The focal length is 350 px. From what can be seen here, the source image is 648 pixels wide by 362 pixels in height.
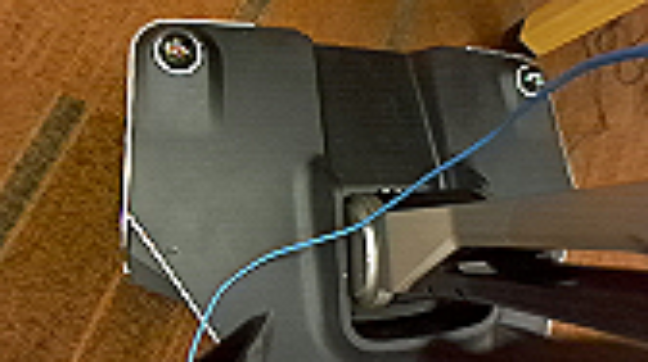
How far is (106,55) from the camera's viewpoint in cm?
65.7

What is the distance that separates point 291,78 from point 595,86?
106.2 centimetres

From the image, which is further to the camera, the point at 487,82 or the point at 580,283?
the point at 487,82

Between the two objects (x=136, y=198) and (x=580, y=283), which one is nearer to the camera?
(x=580, y=283)

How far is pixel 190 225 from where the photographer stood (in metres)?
0.382

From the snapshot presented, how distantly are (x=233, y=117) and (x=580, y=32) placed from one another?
0.848 meters

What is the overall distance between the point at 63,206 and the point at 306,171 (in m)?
0.475

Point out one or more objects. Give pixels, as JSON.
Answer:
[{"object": "thin blue wire", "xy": [383, 209]}]

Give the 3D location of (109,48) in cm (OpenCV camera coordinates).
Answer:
(-40.3, -25.2, 66.0)

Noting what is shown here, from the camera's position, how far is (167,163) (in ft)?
1.283

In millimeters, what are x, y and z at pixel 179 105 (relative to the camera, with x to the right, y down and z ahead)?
(-168, -88, 407)

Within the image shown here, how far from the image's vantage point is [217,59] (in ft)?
1.424

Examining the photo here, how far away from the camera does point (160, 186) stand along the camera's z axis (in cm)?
38.4

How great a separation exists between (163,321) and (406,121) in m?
0.552

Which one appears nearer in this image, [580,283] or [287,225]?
[580,283]

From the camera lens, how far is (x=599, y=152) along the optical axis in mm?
1026

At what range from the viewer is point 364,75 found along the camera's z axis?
0.533 metres

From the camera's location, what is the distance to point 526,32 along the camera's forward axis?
0.865 metres
